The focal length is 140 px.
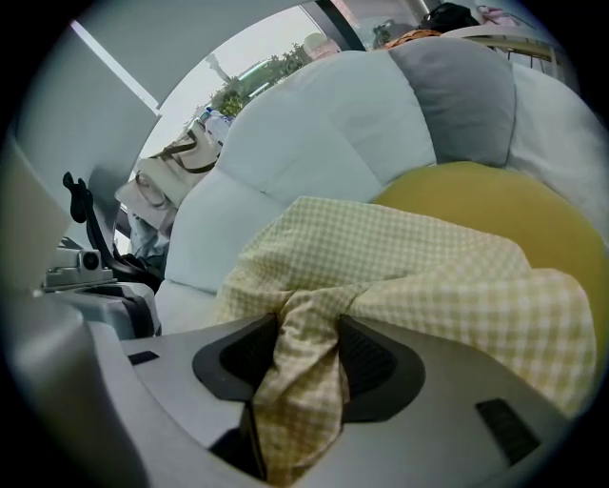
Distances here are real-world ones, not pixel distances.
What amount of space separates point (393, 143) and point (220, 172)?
0.35 meters

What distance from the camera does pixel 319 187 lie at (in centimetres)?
23.5

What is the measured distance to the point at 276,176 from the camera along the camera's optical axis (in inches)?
9.50

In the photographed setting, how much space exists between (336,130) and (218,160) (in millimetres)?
269

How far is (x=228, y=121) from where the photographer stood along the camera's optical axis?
40.2cm

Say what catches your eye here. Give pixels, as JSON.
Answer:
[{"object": "cloth", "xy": [409, 267]}]

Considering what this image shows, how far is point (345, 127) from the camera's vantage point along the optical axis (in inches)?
8.51

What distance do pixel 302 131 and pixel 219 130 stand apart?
38.6cm

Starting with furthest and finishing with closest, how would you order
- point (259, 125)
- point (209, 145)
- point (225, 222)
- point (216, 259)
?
point (209, 145) → point (259, 125) → point (225, 222) → point (216, 259)

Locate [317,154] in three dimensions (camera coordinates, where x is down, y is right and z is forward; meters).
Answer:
(-0.159, 0.019, 0.229)

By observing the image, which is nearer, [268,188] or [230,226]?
[230,226]

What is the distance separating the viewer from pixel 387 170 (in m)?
0.22

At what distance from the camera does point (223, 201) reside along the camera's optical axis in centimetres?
22.7

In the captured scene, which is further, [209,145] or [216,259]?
[209,145]

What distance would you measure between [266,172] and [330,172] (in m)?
0.12

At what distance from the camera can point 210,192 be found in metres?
0.24

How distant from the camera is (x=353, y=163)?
0.23 m

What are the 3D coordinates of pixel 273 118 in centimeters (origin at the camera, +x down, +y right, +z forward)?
(-25.3, -6.6, 23.0)
